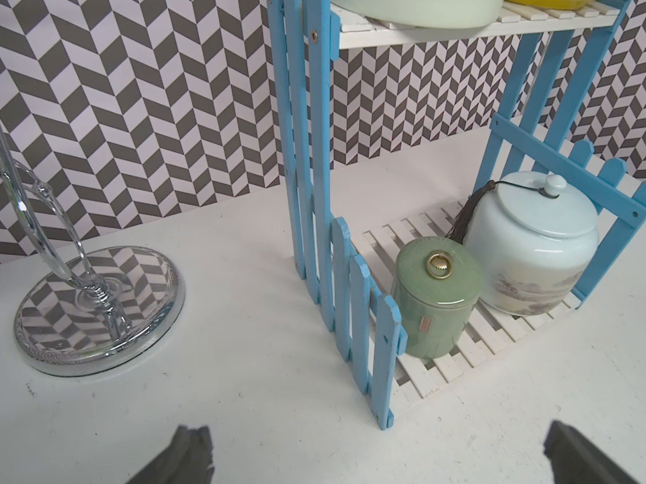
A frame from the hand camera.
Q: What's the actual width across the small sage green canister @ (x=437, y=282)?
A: 0.073 m.
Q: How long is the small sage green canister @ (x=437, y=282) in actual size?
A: 0.115 m.
